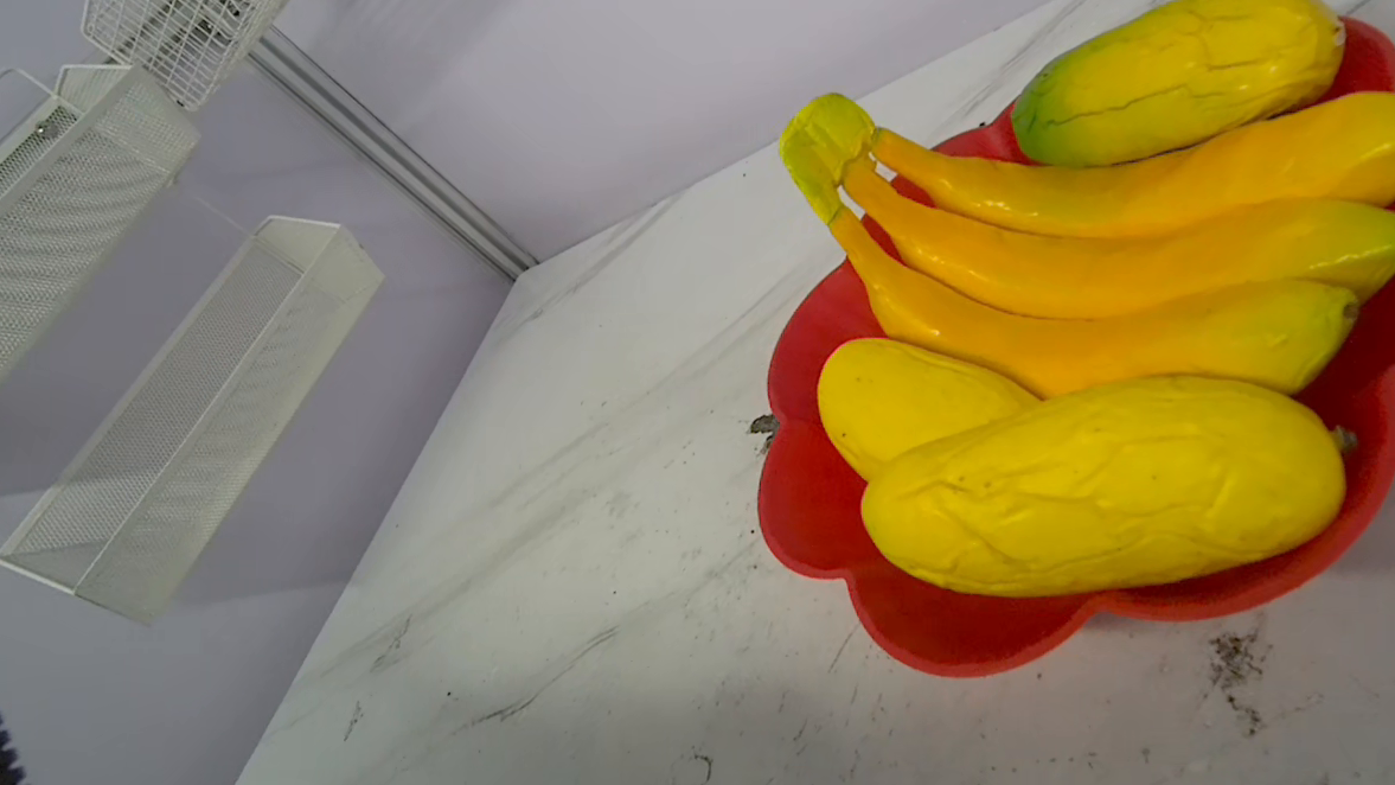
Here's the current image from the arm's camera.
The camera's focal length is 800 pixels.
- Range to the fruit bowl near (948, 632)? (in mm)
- 246 mm
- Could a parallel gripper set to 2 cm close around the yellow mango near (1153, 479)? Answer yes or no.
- No
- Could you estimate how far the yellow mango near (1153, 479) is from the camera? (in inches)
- 7.6 in
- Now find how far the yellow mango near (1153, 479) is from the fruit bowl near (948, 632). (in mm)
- 81 mm
